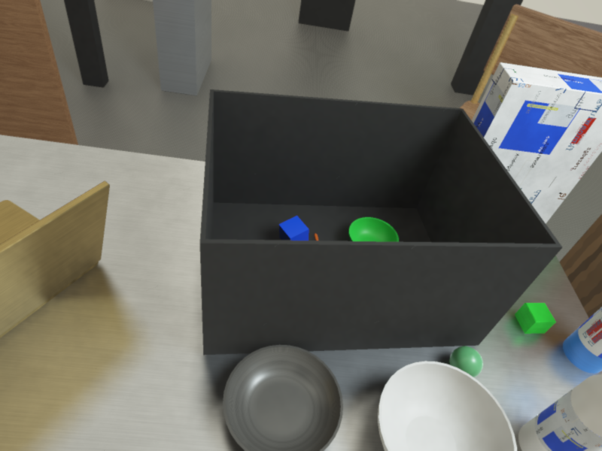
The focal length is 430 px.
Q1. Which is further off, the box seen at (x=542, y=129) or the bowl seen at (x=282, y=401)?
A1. The box.

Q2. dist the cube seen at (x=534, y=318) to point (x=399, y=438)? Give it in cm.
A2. About 29.0 centimeters.

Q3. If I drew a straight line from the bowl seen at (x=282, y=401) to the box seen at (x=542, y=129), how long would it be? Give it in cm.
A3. About 56.1 centimeters.

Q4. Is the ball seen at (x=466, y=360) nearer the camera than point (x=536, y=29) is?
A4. Yes.

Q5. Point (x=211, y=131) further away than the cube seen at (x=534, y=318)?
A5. No.

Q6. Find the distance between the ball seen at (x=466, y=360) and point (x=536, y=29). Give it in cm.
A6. About 149.5 centimeters.

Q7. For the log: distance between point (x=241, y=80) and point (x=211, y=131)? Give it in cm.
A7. About 225.0 centimeters.

